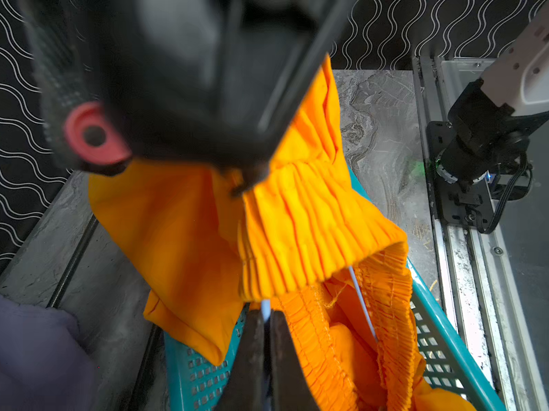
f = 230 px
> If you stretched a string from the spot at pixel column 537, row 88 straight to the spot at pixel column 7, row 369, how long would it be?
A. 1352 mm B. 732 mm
B. 732 mm
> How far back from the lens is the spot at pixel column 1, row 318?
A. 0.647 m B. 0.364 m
B. 0.364 m
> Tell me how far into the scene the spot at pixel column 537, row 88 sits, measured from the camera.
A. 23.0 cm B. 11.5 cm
A. 23.0 cm
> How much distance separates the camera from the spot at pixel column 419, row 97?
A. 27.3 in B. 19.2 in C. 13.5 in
B. 19.2 in
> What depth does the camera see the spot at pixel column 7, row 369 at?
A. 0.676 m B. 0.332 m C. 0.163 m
B. 0.332 m
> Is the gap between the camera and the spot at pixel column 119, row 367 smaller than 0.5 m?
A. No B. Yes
B. Yes
